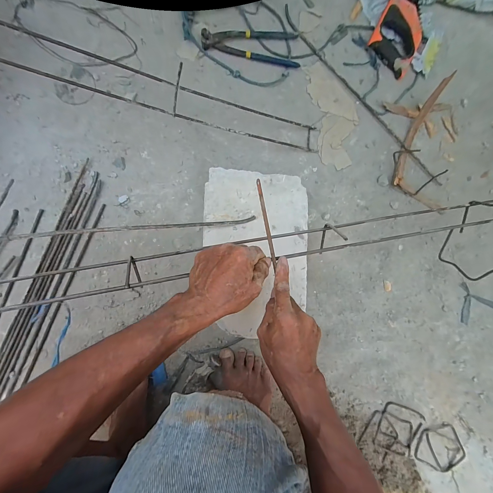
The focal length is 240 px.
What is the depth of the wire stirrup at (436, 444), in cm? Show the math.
Edges: (413, 453), (465, 453)
Actual span parallel to the image plane ≈ 12.2 cm
Span in the image = 465 - 413 = 52 px
Depth = focal length × actual span / span in the image = 240 × 12.2 / 52 = 56.3 cm
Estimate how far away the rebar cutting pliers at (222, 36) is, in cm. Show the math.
Edges: (200, 32), (298, 36)
Actual span parallel to the image plane ≈ 21.7 cm
Span in the image = √((298 - 200)² + (36 - 32)²) = 98 px
Depth = focal length × actual span / span in the image = 240 × 21.7 / 98 = 53.1 cm
